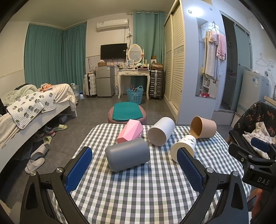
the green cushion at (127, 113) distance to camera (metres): 0.68
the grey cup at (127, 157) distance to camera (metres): 0.23
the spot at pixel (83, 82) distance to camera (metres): 2.91
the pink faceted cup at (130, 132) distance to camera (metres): 0.33
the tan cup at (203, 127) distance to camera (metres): 0.31
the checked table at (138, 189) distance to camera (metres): 0.20
